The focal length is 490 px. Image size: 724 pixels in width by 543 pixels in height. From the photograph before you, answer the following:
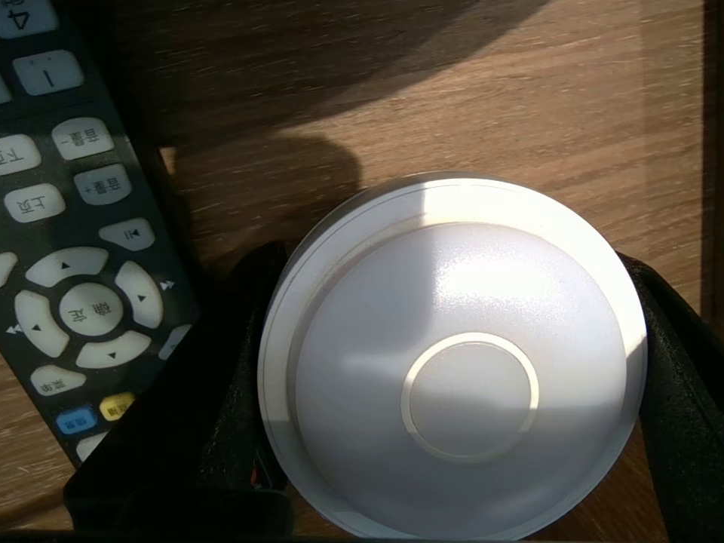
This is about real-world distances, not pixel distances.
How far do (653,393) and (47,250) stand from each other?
131mm

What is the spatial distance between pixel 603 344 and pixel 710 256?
10.5cm

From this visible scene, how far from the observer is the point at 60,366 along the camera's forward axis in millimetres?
125

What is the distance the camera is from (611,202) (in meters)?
0.148

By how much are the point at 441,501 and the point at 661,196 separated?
0.122 meters

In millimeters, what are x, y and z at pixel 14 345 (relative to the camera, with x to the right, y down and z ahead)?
(-81, 18, 122)

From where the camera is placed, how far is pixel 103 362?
126 mm

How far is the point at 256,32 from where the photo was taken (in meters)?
0.125

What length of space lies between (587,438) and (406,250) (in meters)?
0.050

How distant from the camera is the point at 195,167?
132mm

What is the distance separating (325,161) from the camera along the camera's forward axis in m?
0.136

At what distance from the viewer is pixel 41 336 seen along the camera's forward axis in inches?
4.77

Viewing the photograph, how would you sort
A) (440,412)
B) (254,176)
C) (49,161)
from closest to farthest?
1. (440,412)
2. (49,161)
3. (254,176)

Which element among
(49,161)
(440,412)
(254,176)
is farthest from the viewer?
(254,176)

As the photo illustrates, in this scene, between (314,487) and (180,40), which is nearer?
(314,487)

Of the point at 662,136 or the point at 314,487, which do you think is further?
the point at 662,136

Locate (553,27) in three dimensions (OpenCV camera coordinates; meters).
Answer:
(0.054, -0.069, 0.133)

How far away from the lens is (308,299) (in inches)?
3.42

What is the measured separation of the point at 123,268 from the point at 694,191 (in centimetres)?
16.9

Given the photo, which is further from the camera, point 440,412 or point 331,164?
point 331,164

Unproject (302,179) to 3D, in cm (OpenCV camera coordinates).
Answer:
(-1.6, -2.5, 13.7)

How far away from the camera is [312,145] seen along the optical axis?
135mm

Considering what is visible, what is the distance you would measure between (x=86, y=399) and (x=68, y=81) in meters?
0.075
